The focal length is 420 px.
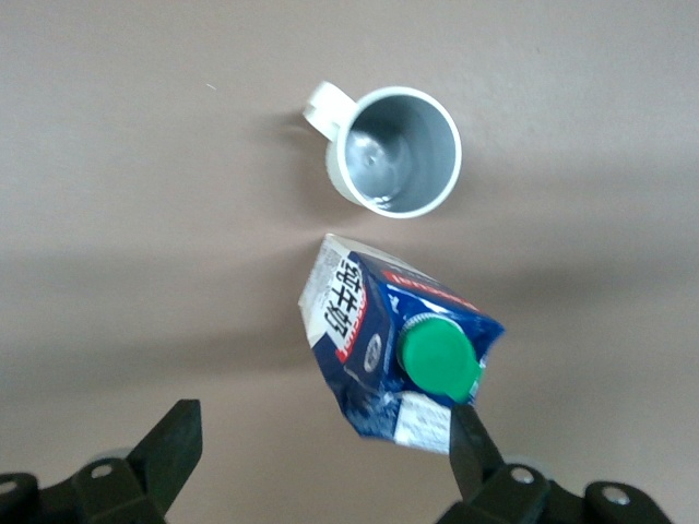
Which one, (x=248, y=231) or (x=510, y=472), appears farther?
(x=248, y=231)

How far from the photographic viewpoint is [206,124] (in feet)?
1.10

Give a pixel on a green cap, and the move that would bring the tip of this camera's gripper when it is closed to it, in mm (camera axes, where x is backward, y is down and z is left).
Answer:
(439, 361), offset (-26, -20, -49)

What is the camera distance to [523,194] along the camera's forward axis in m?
0.39

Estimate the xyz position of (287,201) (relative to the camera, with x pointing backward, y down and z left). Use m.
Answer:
(-0.359, -0.055, 0.055)

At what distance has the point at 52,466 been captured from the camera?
36.7 cm

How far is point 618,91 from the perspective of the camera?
15.39 inches

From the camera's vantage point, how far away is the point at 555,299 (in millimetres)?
421

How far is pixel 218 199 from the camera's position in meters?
0.35

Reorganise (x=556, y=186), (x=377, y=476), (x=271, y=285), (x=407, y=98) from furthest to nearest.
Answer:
(x=377, y=476) → (x=556, y=186) → (x=271, y=285) → (x=407, y=98)

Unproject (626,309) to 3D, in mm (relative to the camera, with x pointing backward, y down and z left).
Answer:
(-438, 45, -285)

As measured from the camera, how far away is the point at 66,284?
341 mm

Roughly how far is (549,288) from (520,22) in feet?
0.80

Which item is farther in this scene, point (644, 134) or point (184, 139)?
point (644, 134)

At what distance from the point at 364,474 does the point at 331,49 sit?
1.290 ft

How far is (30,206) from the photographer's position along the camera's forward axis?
326mm

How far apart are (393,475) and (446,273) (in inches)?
8.38

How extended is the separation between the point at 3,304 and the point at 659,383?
0.64 meters
